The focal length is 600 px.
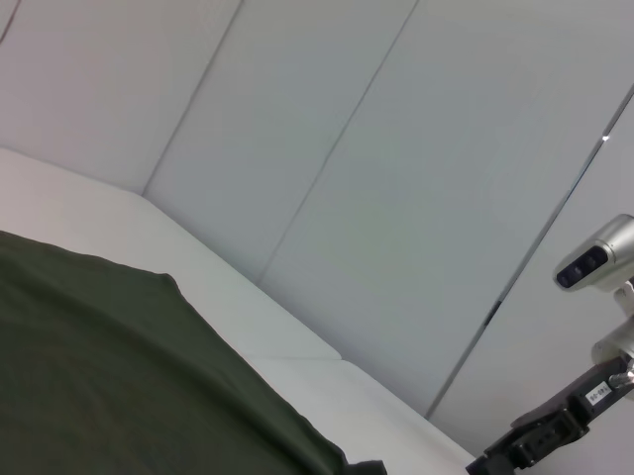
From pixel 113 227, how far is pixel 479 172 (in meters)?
0.560

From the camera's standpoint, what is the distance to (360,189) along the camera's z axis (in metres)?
1.013

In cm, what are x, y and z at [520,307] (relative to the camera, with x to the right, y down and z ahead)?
(29.7, 9.3, 86.1)

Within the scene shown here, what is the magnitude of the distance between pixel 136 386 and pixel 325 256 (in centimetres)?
56.2

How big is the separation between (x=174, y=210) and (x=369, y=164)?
40.9 cm

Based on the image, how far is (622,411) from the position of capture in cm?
78.3

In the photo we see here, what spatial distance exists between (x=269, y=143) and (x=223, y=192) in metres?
0.129

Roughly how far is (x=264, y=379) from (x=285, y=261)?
0.402 m

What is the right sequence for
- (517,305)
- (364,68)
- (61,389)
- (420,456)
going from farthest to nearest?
(364,68) > (517,305) > (420,456) > (61,389)

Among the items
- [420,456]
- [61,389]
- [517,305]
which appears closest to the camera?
[61,389]

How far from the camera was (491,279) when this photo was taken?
886 millimetres

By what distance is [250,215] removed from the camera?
1.110 metres

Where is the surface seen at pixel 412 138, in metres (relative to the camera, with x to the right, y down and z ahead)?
(0.166, -0.170, 0.983)

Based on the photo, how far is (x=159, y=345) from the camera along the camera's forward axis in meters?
0.563

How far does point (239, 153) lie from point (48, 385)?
2.470 ft

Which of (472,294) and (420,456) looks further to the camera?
(472,294)

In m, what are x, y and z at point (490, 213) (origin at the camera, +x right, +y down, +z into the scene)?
(0.268, -0.043, 0.902)

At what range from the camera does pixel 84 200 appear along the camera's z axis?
3.140 feet

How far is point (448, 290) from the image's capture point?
0.913 metres

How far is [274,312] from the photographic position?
0.967m

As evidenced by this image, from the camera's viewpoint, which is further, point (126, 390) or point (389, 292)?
point (389, 292)

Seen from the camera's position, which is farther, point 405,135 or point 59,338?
point 405,135

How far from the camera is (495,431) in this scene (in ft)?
2.782
